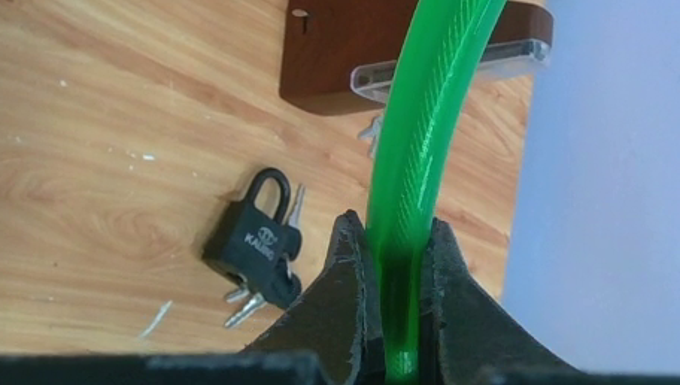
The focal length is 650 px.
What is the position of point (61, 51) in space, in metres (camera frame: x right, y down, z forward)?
(-0.155, -0.080, 0.375)

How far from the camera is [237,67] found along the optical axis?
1.562ft

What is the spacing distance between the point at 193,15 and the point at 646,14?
0.726 m

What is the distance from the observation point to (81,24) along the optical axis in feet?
1.256

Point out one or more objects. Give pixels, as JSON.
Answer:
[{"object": "green cable", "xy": [443, 48]}]

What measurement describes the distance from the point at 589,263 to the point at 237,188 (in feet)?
1.890

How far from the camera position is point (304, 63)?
497 millimetres

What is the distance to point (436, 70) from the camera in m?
0.096

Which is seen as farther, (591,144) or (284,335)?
(591,144)

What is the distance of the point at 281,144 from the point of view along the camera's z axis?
517 millimetres

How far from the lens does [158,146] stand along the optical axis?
431 millimetres

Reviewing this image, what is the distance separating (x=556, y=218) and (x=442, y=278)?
860 mm

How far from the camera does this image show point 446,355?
7.4 cm

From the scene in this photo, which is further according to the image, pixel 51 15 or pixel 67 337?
pixel 67 337

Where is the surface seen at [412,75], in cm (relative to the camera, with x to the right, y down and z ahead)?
(1.1, -1.8, 9.8)

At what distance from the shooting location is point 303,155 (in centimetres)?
53.7

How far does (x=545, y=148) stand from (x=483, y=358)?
92.2 cm

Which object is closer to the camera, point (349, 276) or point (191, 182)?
point (349, 276)
